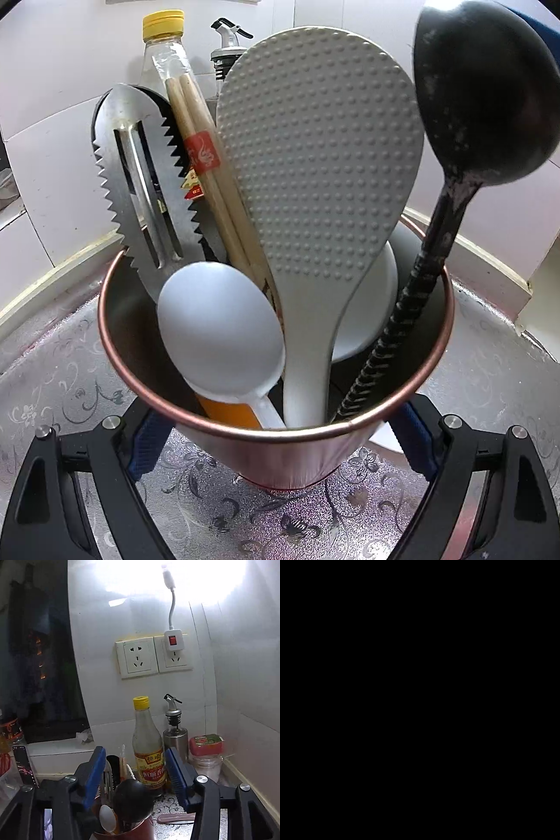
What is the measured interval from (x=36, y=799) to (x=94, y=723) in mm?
318

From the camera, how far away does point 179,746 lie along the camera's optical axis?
313 millimetres

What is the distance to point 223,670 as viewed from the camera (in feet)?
1.072

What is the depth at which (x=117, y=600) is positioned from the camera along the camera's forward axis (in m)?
0.317

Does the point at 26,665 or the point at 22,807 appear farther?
the point at 26,665

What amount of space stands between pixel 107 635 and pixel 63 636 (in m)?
0.163

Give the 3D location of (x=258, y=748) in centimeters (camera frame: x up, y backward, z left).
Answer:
(-9.0, -22.0, -23.5)

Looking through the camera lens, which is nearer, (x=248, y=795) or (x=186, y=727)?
(x=248, y=795)

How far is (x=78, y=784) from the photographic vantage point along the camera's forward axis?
0.068m

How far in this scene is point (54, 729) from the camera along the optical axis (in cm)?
44.5

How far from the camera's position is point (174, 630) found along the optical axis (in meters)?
0.308

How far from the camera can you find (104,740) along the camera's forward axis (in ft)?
1.233

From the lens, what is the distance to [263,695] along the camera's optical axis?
0.206 m

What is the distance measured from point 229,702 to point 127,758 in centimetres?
29.7

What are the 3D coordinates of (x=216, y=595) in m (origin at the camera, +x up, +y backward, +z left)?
(0.246, -0.259, -0.178)

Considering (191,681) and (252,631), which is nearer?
(252,631)

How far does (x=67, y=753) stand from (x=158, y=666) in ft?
1.110

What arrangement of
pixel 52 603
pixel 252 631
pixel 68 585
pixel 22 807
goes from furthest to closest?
pixel 52 603 → pixel 68 585 → pixel 252 631 → pixel 22 807

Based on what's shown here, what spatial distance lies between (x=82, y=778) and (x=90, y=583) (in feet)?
1.425

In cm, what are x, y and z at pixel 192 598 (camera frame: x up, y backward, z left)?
(27.5, -32.5, -14.2)

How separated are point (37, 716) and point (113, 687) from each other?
307mm

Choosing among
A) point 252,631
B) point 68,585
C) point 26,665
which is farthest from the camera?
point 26,665

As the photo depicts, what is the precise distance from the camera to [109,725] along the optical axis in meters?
0.369
